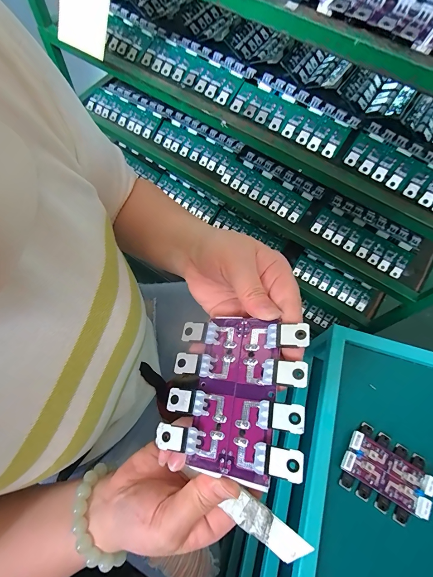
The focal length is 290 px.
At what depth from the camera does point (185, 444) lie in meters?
0.173

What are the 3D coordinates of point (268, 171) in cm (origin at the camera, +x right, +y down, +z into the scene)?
(9.8, -22.7, 61.6)

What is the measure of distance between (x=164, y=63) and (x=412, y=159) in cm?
42.2

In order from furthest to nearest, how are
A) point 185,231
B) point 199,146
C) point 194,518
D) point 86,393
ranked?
1. point 199,146
2. point 185,231
3. point 86,393
4. point 194,518

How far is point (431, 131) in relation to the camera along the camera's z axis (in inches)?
19.94

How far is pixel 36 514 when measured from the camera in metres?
0.217

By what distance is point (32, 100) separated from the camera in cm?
19.1

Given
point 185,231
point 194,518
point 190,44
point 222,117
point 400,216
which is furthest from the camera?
point 190,44

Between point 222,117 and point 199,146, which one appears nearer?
point 222,117

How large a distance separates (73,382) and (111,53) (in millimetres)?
578

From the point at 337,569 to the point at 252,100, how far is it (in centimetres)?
92.0

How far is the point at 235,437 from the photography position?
0.563ft

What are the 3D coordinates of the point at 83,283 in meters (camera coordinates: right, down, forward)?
(-0.108, -0.002, 0.221)

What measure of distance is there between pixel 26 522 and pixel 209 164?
0.634 metres

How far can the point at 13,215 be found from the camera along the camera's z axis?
179 mm

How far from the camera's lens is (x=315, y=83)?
0.528 m

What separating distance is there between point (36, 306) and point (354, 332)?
431 mm

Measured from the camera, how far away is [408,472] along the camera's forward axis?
14.74 inches

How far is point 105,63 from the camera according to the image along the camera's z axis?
0.521 metres

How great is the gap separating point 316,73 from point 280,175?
0.161m

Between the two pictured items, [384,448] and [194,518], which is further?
[384,448]

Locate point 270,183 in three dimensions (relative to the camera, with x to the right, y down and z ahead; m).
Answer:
(0.100, -0.201, 0.604)

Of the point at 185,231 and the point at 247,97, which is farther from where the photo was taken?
the point at 247,97
